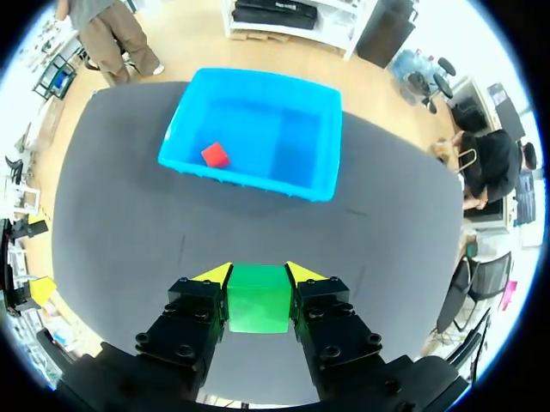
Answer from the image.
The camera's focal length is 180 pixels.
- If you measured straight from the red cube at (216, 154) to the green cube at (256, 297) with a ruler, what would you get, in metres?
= 0.207
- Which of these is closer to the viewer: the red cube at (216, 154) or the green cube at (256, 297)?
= green cube
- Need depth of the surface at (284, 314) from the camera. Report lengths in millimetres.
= 86
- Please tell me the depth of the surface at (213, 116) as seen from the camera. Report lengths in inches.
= 11.0
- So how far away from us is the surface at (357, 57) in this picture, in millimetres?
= 1150
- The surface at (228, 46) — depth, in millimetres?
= 1153
